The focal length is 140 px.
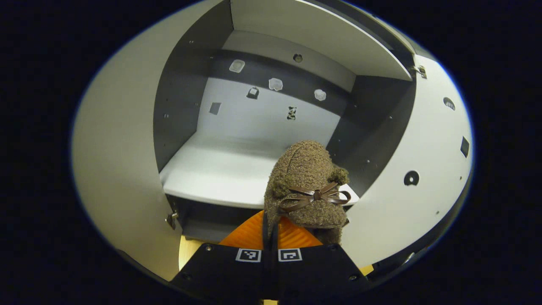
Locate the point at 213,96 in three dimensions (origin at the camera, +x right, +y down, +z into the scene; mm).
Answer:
(-171, -198, 344)

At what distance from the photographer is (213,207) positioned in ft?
1.170

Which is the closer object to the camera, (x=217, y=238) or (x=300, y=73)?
(x=217, y=238)

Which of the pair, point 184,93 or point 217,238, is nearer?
point 184,93

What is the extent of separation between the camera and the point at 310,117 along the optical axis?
17.15 inches

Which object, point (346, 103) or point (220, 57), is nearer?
point (220, 57)

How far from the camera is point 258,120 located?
1.367 feet

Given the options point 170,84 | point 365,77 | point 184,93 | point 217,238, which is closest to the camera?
point 170,84

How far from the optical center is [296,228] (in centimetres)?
10.1

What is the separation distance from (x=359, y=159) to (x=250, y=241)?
15.21 inches

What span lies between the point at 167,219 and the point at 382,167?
1.604ft

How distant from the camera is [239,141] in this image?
0.435 m

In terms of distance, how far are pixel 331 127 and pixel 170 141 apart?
50.9 cm

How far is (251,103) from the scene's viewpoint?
1.246ft

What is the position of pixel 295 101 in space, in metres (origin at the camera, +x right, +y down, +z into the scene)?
(0.077, -0.195, 0.395)

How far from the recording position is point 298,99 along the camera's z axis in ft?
1.287

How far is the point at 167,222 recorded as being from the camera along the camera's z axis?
0.528ft

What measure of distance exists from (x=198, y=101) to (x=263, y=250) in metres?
0.399

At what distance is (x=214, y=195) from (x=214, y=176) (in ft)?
0.171

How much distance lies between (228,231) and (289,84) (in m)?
0.514

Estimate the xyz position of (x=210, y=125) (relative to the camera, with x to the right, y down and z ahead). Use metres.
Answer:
(-0.194, -0.109, 0.396)

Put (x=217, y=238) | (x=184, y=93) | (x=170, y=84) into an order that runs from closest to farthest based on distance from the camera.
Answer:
(x=170, y=84)
(x=184, y=93)
(x=217, y=238)

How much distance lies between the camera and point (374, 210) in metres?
0.240
